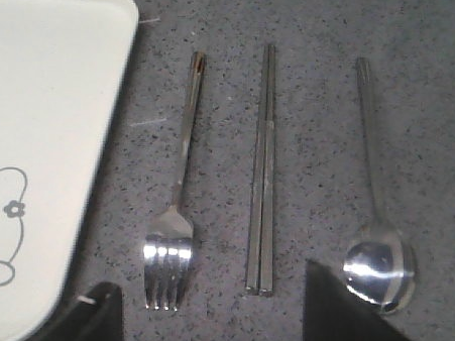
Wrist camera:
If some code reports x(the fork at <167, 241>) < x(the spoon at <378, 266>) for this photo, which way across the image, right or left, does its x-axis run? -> right
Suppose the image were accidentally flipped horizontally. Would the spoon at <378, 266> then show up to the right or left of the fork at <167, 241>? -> left
